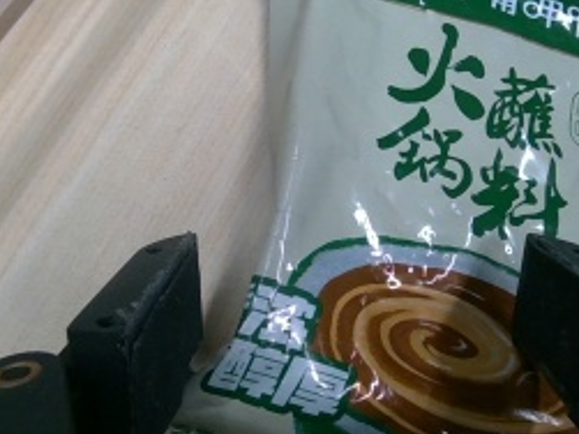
(1) please estimate depth for the point at (550, 201)
Solution: 108mm
(2) please estimate depth for the point at (74, 162)
Solution: 126mm
(3) please estimate depth for the point at (379, 278)
Solution: 100mm
(4) please estimate depth for the point at (148, 266)
Solution: 80mm
(5) please estimate depth for the point at (344, 199)
Solution: 104mm
(6) please estimate depth for the point at (277, 146)
Solution: 122mm
